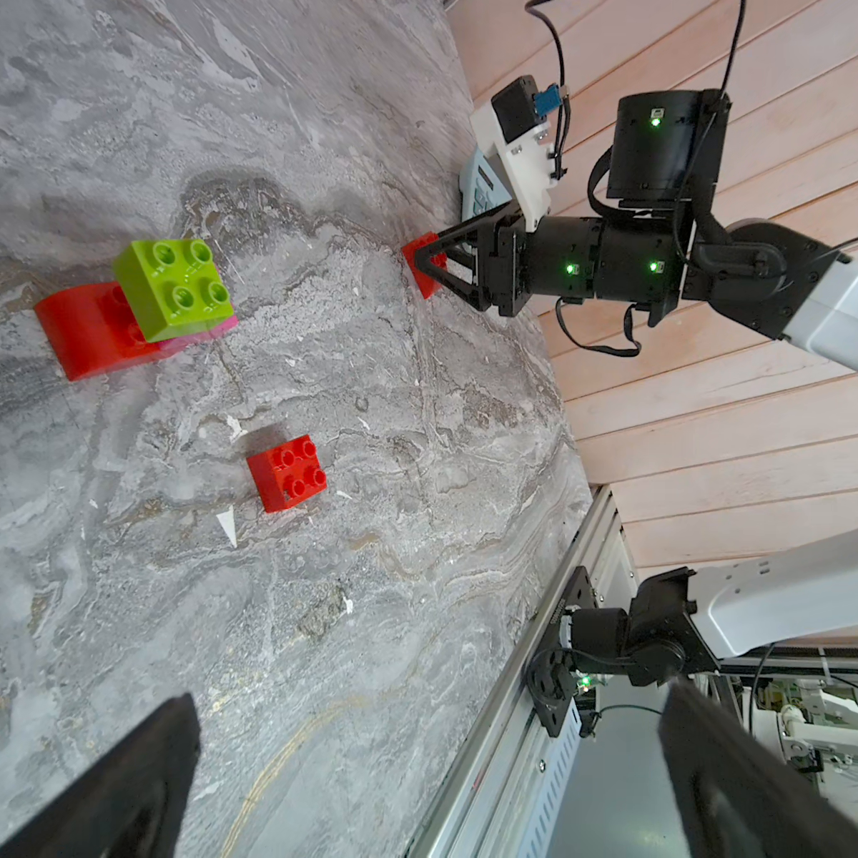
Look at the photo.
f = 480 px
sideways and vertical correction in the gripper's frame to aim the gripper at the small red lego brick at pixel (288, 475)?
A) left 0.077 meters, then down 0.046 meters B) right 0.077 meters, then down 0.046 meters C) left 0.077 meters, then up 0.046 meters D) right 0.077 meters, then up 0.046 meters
A
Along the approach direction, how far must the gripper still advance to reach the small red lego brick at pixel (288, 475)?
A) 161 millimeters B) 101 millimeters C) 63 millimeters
A
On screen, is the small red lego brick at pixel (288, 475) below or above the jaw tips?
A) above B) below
A
